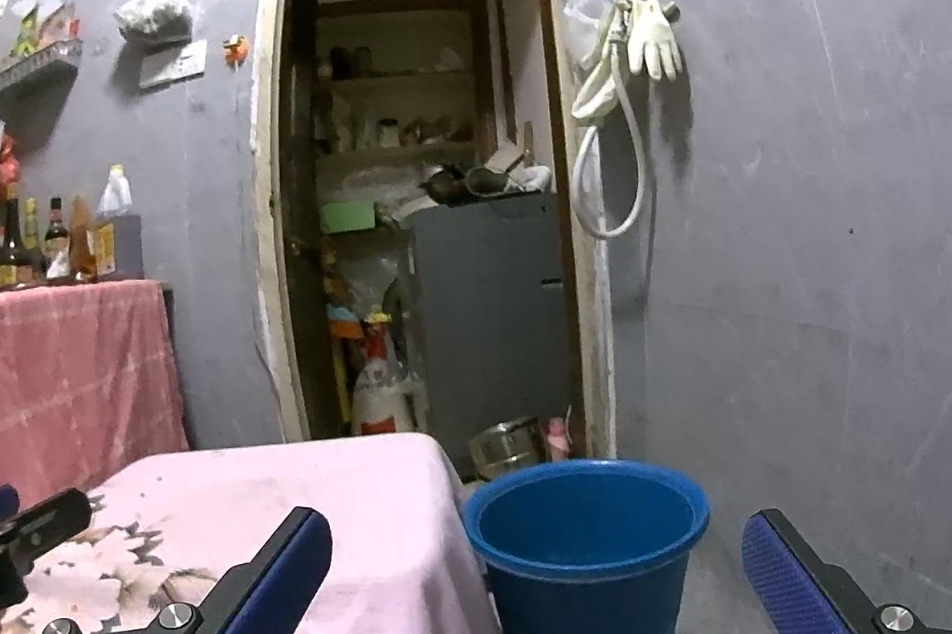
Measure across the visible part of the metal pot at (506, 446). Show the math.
Real size ≈ 19.5 cm
Opposite edges: (473, 459), (542, 435)
Size in the image = √((542 − 473)² + (459 − 435)²) = 73 px
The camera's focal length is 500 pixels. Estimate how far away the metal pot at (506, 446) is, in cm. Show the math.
Depth = focal length × real size ÷ size in the image = 500 × 19.5 ÷ 73 = 133.6 cm
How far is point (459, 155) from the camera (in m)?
2.155
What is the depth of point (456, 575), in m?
0.350
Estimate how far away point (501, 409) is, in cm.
147.7
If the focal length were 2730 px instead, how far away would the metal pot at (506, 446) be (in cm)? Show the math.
Depth = focal length × real size ÷ size in the image = 2730 × 19.5 ÷ 73 = 729.2 cm
